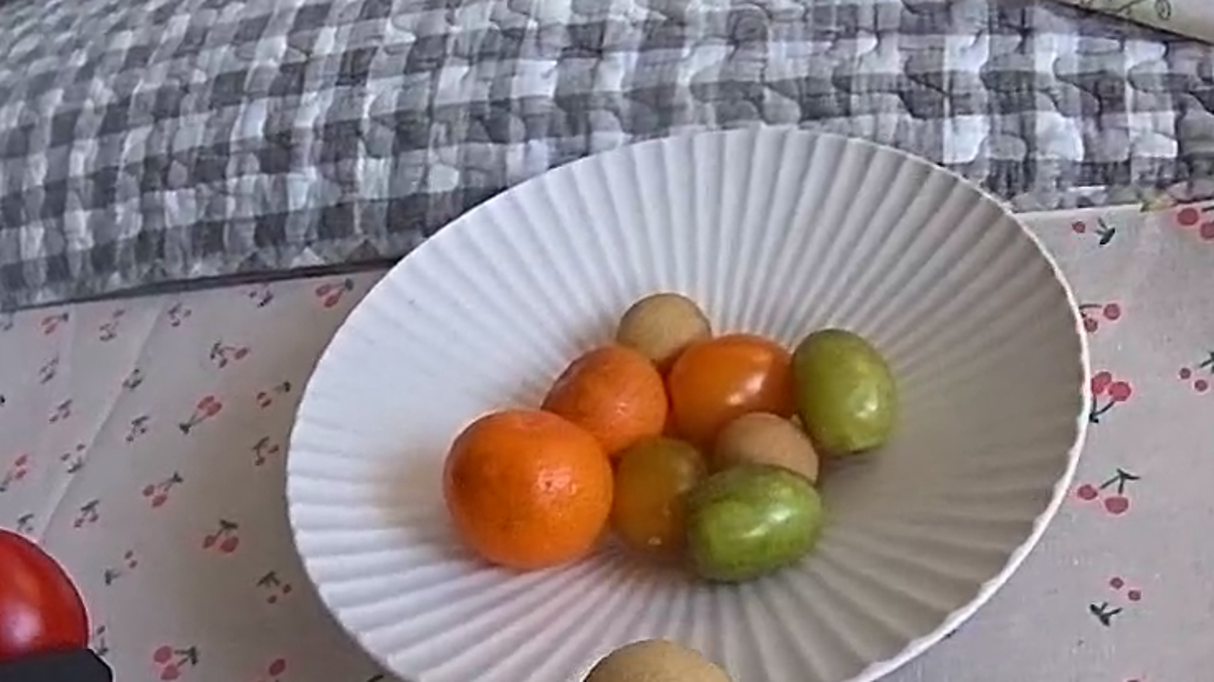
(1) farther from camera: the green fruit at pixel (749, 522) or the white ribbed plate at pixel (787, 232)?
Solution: the white ribbed plate
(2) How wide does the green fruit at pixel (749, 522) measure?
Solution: around 3.3cm
